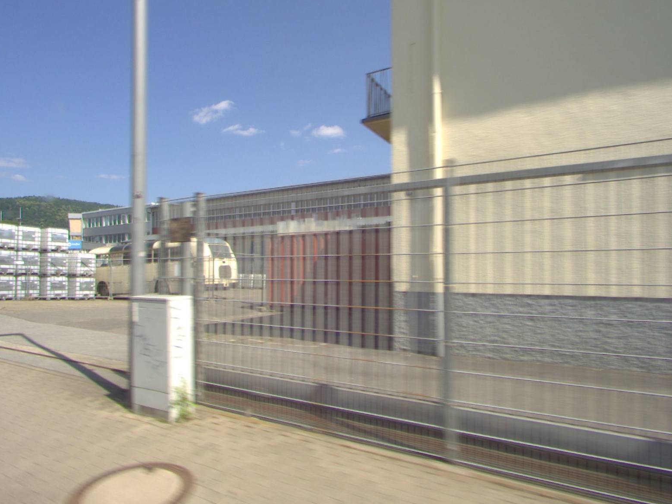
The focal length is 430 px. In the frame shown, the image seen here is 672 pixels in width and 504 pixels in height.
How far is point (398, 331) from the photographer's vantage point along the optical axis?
705 centimetres

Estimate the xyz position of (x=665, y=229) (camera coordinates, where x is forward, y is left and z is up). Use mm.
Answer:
(5451, -4011, 264)

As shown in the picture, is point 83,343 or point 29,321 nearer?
point 83,343

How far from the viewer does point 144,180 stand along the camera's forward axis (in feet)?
13.9

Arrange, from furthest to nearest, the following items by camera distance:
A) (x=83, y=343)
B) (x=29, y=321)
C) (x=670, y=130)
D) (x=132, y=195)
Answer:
1. (x=29, y=321)
2. (x=83, y=343)
3. (x=670, y=130)
4. (x=132, y=195)

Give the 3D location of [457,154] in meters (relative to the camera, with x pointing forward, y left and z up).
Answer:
(6.75, -1.87, 1.46)

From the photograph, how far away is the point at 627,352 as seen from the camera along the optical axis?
5.61 meters

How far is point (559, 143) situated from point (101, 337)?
9.28m

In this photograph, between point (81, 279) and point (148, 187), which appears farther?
point (81, 279)

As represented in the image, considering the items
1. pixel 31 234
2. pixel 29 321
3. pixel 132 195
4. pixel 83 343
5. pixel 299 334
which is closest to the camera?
pixel 132 195

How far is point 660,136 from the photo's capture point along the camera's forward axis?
5584 millimetres

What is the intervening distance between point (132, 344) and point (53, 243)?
15.6 meters

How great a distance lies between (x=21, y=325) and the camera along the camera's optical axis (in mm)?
10111

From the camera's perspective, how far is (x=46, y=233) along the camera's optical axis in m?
20.2

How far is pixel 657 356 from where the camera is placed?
18.0 ft

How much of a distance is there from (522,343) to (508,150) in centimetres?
268

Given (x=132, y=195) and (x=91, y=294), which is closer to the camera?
(x=132, y=195)

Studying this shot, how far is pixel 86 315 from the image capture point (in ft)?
41.7

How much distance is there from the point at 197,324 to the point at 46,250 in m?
21.0

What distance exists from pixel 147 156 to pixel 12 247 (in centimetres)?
2025

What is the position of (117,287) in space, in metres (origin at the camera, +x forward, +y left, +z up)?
(21.56, 11.45, -1.80)

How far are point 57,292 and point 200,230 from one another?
20209 millimetres

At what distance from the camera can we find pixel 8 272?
19.7 metres
